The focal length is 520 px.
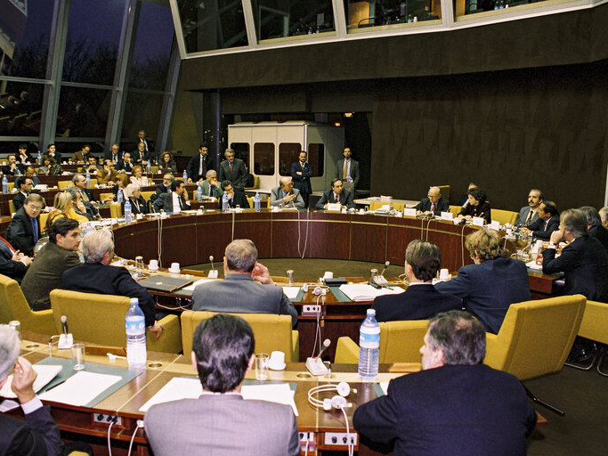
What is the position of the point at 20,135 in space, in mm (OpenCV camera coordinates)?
(-7120, -2317, 12988)

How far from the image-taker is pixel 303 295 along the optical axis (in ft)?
12.5

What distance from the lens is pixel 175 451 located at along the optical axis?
145cm

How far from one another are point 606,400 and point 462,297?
1.41m

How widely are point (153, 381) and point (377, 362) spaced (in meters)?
1.01

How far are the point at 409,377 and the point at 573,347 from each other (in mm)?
3519

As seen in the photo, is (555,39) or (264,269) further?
(555,39)

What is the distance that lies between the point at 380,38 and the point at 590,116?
12.4 feet

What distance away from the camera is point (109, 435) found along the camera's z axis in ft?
6.55

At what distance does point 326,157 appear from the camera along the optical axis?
12.0m

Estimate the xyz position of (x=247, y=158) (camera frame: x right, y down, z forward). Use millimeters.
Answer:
(-1364, -1675, 12635)

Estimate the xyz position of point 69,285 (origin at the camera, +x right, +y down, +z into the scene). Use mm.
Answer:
(-1497, 367, 3307)

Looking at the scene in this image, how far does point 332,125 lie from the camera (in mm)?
12209

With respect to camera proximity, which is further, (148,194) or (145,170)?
(145,170)

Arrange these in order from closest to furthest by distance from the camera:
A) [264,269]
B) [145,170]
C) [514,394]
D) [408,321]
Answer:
[514,394] → [408,321] → [264,269] → [145,170]

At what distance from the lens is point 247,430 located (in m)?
1.44

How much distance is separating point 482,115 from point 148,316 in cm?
762

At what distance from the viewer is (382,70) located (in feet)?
31.6

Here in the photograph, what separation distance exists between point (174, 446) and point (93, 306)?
1873 mm

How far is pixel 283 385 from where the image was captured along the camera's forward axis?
2.24m

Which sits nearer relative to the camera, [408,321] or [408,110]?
[408,321]

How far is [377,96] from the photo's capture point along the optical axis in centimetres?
1044

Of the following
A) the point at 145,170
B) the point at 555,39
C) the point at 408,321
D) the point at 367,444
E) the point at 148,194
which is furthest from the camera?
the point at 145,170
